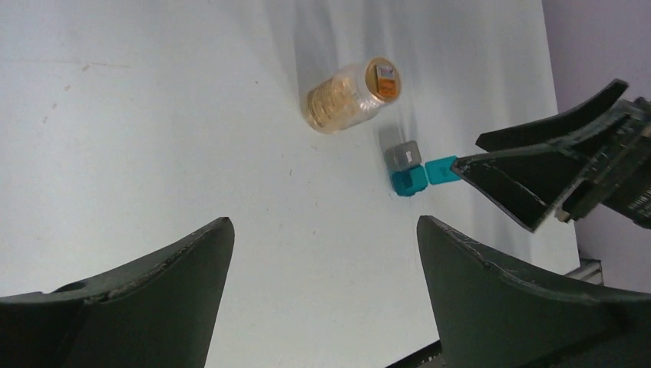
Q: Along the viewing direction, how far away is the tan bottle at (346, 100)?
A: 27 centimeters
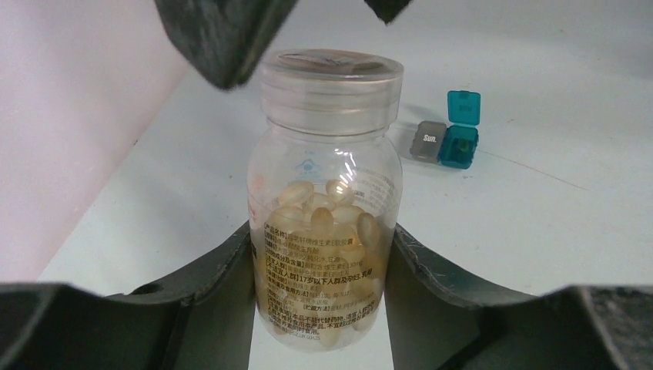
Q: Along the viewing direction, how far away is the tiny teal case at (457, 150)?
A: 31 centimeters
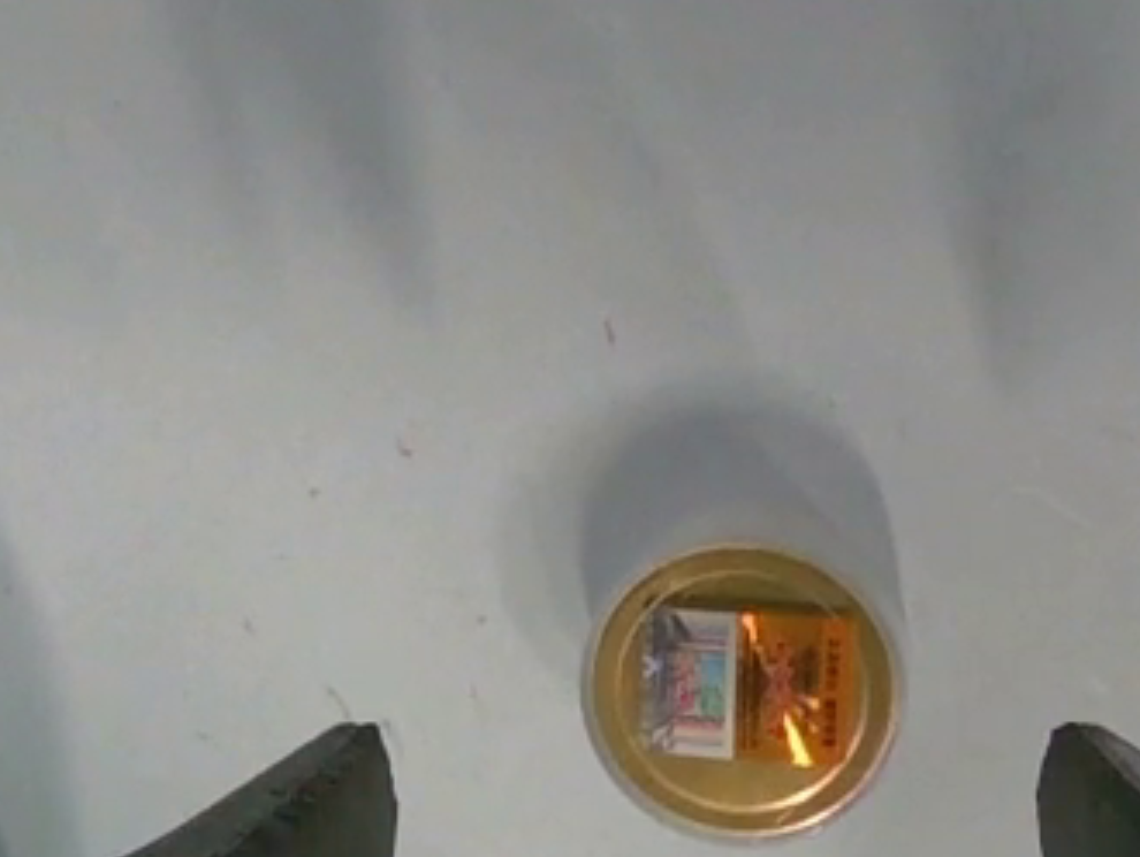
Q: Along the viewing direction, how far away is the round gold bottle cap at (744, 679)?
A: 18 centimeters
